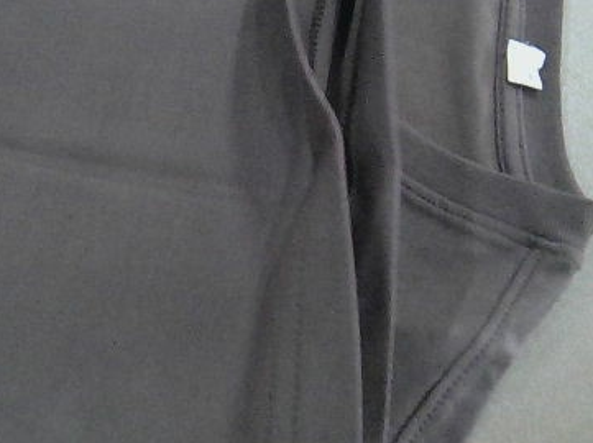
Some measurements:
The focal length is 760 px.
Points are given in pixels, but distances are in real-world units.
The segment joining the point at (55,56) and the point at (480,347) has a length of 16 centimeters.
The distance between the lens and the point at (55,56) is 24 centimeters.
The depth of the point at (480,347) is 21 centimeters.
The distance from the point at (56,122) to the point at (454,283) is 13 centimeters.
